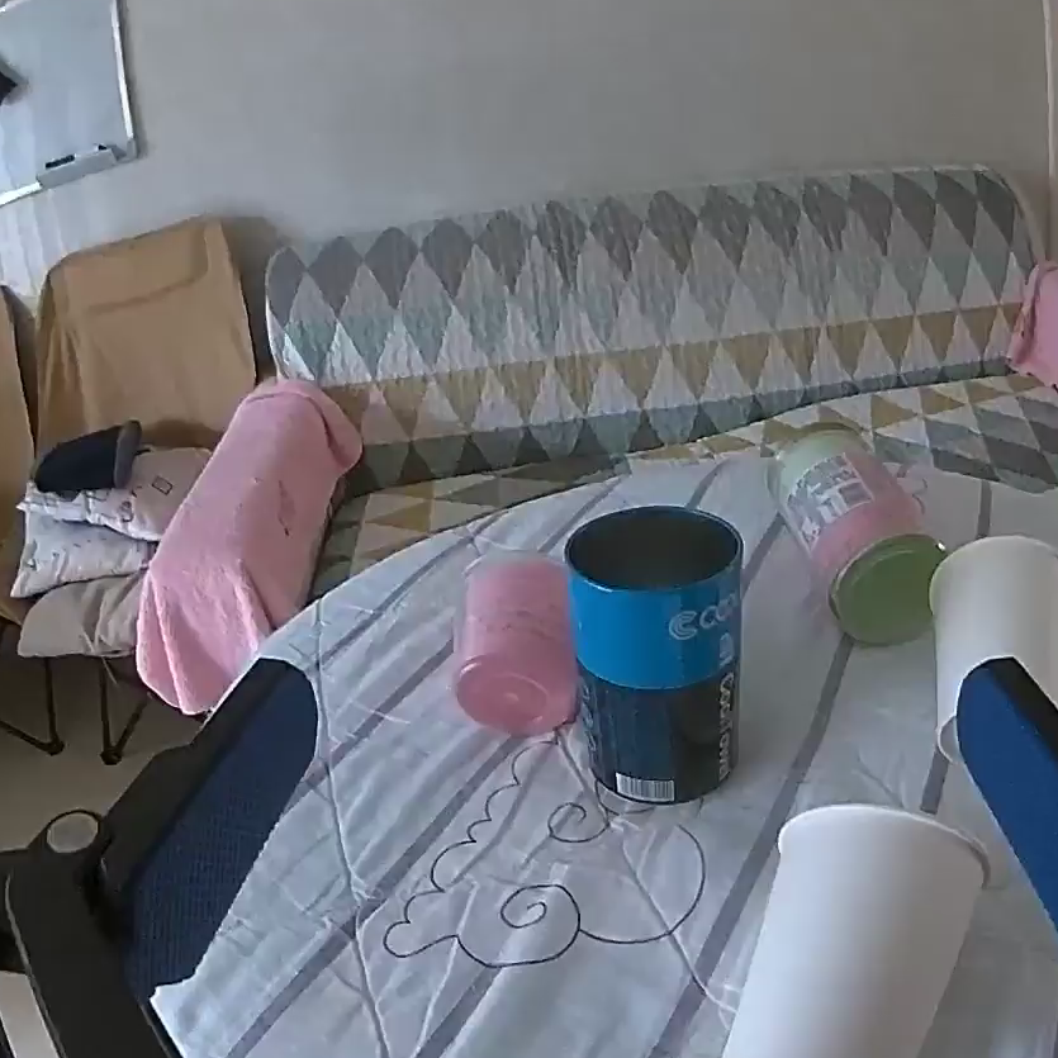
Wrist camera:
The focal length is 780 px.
Q: Looking at the picture, what's the actual width of the blue can? Reply in plain English.
A: The width across the blue can works out to 2.3 inches.
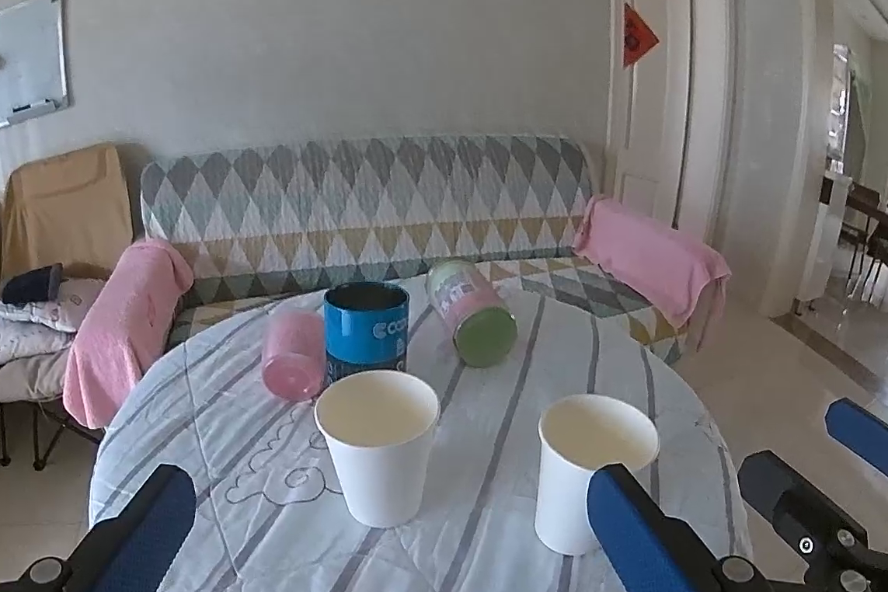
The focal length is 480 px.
Q: Looking at the picture, what's the actual width of the green lid? Reply in plain English.
A: The width across the green lid works out to 2.4 inches.
